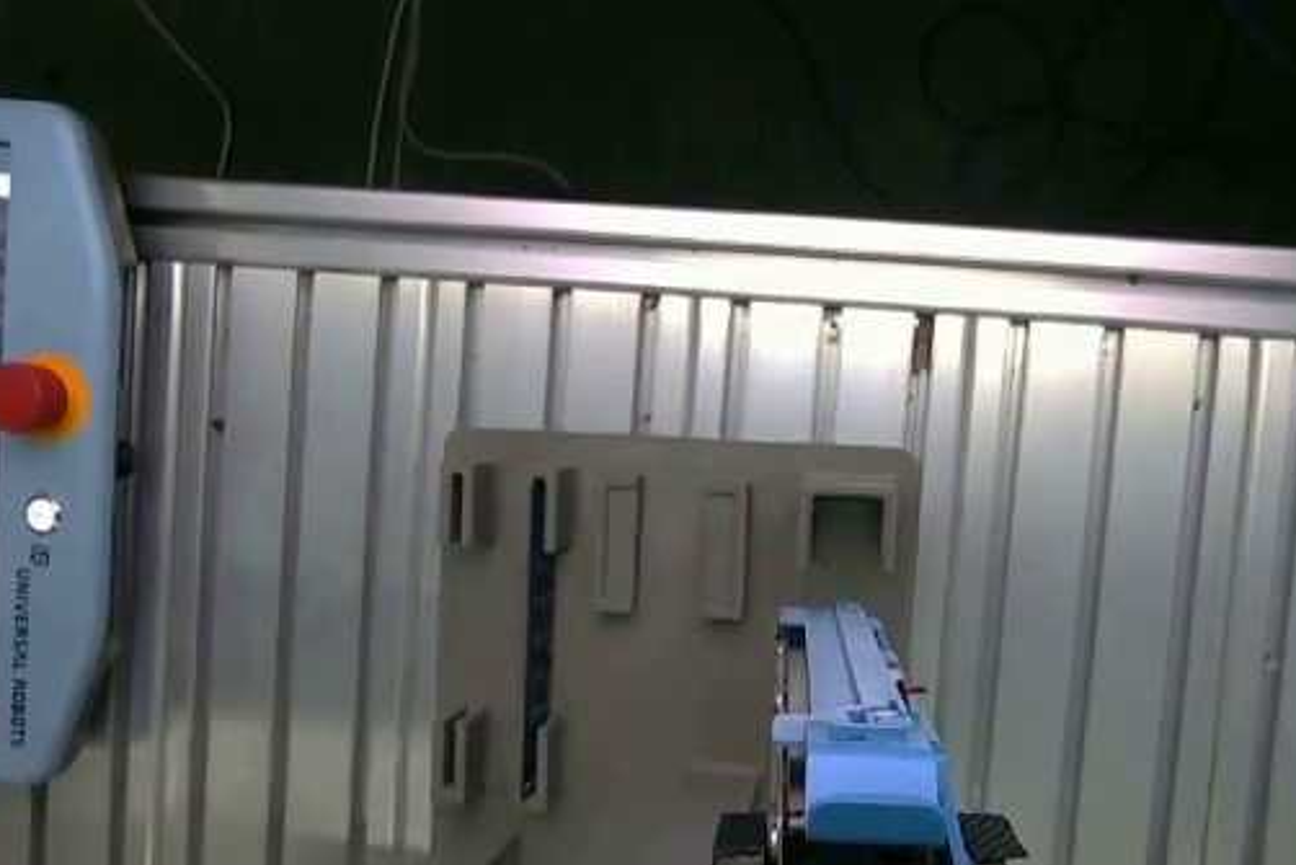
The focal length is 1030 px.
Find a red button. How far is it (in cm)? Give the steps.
Location: (24, 398)
Endpoints: (24, 362), (24, 432)
Size in the image = 432 - 362 = 70 px
Actual size ~ 2.8 cm
Distance = focal length * actual size / size in the image = 1030 * 2.8 / 70 = 41.2 cm
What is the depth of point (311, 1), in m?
1.319
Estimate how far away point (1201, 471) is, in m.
0.434
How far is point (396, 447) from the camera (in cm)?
46.0
